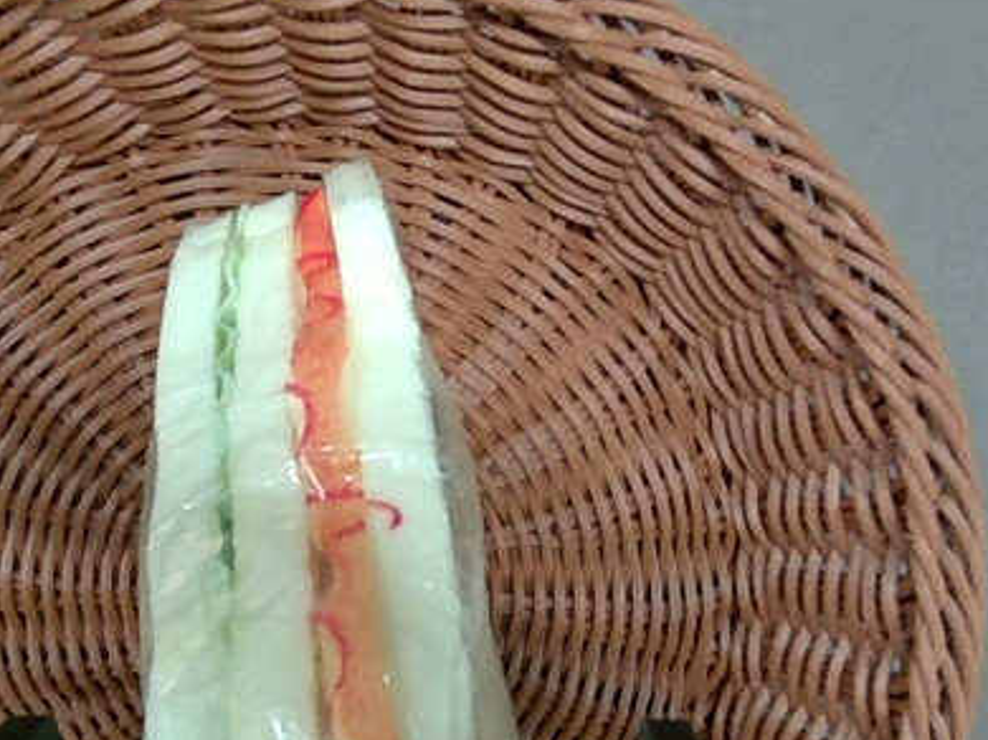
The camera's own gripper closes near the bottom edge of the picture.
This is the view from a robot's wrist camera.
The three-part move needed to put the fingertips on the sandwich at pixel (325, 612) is 0.3 cm to the left, 2.9 cm up and 1.9 cm back.
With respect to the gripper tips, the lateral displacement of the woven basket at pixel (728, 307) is 7.9 cm to the right.
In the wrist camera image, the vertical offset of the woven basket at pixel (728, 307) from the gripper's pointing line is 6.7 cm up.
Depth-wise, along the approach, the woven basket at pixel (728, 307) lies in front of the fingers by 6.6 cm.
